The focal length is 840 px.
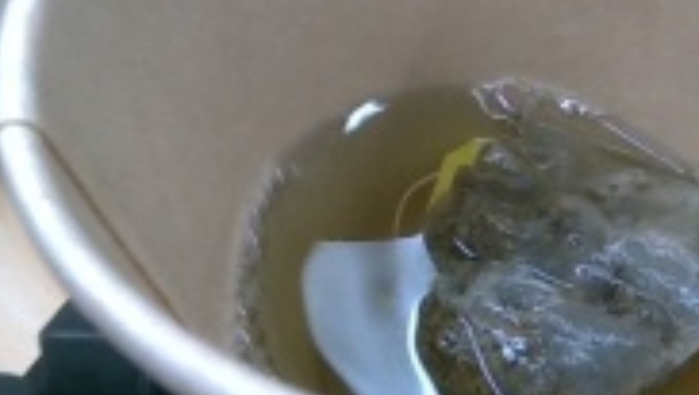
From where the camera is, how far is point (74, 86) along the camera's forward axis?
72 mm

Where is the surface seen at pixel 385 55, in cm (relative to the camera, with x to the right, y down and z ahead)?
(0.6, -2.1, 12.0)

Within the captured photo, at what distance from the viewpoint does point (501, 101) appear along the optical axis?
12.8 centimetres

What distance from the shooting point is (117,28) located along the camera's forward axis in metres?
0.08

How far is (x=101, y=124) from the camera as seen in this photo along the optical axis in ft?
0.25

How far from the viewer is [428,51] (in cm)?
12.3

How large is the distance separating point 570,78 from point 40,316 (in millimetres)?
250

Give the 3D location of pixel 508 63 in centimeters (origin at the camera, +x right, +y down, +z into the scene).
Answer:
(2.5, -2.1, 12.7)

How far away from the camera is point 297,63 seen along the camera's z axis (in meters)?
0.11

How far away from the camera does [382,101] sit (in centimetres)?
12.6

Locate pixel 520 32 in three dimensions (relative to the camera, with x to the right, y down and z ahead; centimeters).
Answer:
(2.6, -2.4, 12.1)

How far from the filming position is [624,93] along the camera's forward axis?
122 millimetres

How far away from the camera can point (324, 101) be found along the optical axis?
0.12 meters
